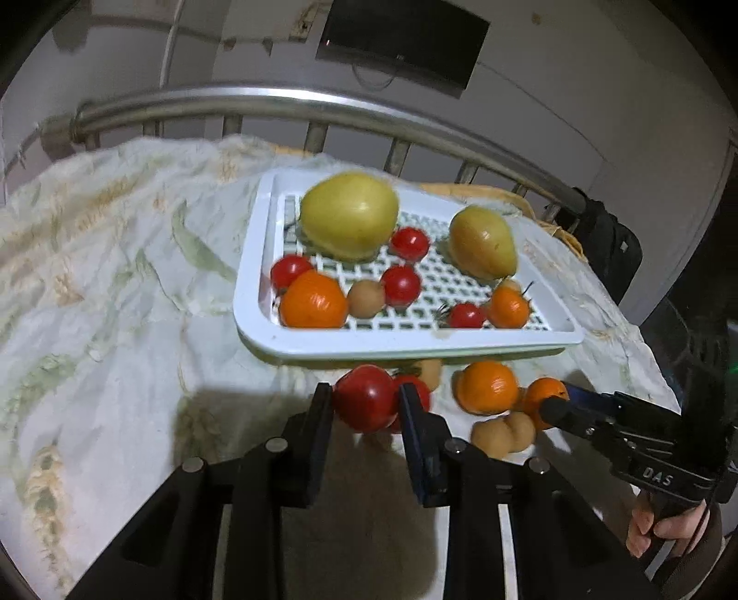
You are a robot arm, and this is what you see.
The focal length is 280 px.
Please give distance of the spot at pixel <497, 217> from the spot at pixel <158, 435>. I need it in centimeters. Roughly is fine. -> 32 centimeters.
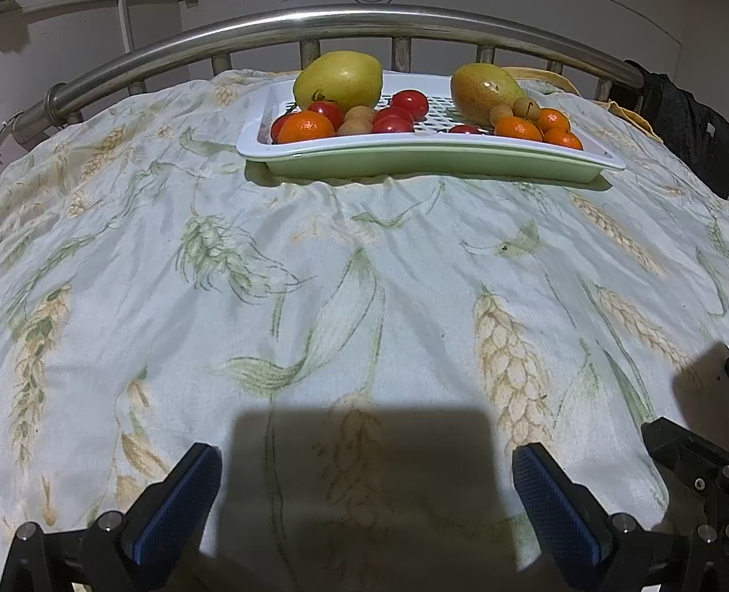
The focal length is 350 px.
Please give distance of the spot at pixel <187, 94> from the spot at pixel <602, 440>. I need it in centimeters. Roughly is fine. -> 52 centimeters.
